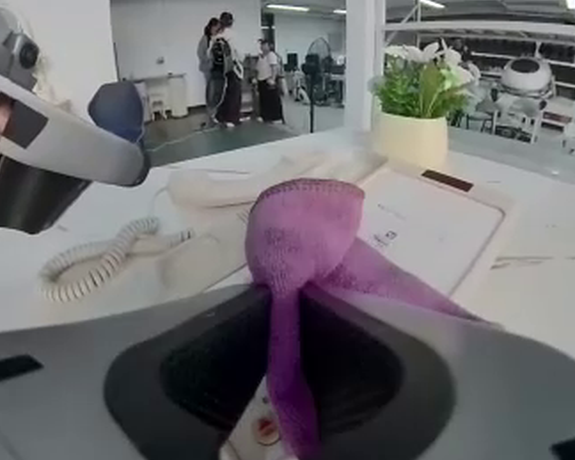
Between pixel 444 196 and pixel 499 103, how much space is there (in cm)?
158.2

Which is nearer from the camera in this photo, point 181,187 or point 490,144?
point 181,187

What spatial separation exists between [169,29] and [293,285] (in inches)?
204.26

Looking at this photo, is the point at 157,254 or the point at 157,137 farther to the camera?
the point at 157,137

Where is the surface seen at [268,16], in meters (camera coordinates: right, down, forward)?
(-0.380, -4.010, 4.029)

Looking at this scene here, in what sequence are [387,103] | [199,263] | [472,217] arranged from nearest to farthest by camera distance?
[472,217] → [199,263] → [387,103]

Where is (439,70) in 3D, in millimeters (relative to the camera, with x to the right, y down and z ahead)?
(207, -201, 283)

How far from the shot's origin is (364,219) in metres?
0.178

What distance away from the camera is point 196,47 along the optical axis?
3894 millimetres

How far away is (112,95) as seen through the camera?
161.8cm

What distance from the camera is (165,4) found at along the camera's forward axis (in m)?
3.214

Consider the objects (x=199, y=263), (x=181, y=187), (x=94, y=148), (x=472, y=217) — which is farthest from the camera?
(x=181, y=187)

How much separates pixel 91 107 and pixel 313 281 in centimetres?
227.0

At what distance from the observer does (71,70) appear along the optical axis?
148.4cm

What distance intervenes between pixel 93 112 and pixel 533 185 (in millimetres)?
2368

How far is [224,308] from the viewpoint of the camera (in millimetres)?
91

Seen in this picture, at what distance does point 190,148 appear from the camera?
294.1 cm

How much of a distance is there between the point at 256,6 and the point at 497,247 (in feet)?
18.676

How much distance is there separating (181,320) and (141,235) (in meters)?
0.183

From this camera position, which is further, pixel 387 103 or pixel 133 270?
pixel 387 103

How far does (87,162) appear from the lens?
11.4cm

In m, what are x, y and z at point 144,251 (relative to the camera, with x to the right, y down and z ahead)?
(-0.123, 0.023, 0.223)

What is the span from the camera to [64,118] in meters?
0.100
